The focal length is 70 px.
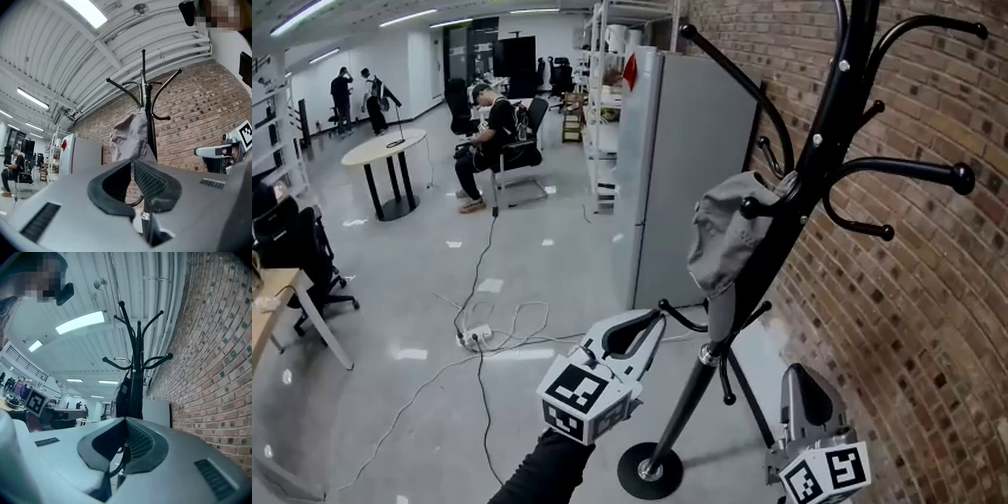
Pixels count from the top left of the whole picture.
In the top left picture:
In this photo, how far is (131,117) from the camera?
0.269 m

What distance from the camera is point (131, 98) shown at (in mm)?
1411

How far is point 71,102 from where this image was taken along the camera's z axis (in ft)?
7.081

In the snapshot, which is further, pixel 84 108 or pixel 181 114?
pixel 84 108

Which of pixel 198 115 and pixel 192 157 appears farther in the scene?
pixel 198 115

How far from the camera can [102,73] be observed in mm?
1501

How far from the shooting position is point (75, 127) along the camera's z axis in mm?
2684

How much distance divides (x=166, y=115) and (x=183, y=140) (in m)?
0.391

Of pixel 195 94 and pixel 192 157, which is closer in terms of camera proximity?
pixel 192 157

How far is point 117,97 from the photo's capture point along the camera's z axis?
5.592 ft

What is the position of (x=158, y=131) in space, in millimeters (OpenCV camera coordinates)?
(414, 68, 899)

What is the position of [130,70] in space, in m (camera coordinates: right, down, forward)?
(0.078, -1.171, 1.348)

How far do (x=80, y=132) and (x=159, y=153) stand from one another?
2.297m

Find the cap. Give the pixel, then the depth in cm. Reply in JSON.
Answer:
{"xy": [129, 137], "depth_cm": 23.4}

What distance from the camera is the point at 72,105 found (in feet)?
7.198

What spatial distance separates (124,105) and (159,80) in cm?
81.8

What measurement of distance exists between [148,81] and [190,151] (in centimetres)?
139.5

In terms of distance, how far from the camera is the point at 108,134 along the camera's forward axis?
1404 millimetres
